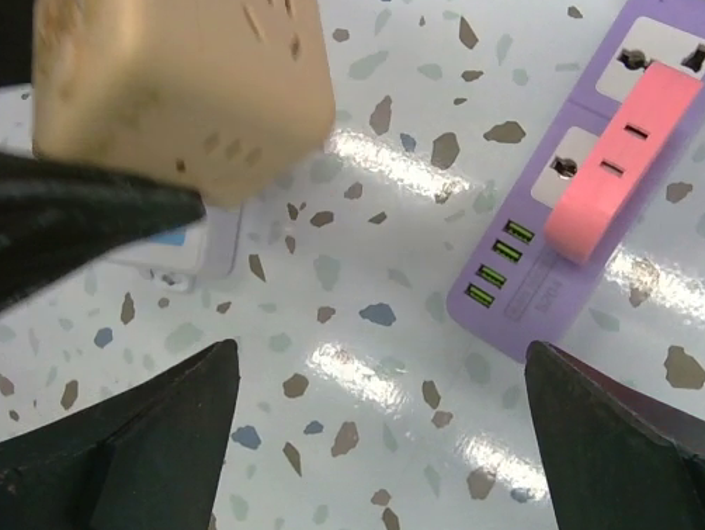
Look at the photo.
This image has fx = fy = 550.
From this vantage point, how far off is the spot at [659, 210] (cm)?
Answer: 23.4 centimetres
Give the depth of the spot at [594, 270] relative to the camera. In cm, please.
Answer: 21.3 centimetres
what depth is the spot at [322, 489] at
In cm, please.
Answer: 28.3 centimetres
How far away from the viewer does the spot at [356, 487] sit (cm)?
Answer: 27.6 centimetres
Along the camera's viewing axis, how much farther is the spot at [226, 307] than the spot at [601, 80] (cm)?
Answer: 10.1 centimetres
camera to the spot at [308, 297] distance pls
In cm, please.
Answer: 29.9 centimetres
Let me check the distance from the spot at [226, 307] to the spot at [356, 487]. In cm, please.
Answer: 12.3 centimetres
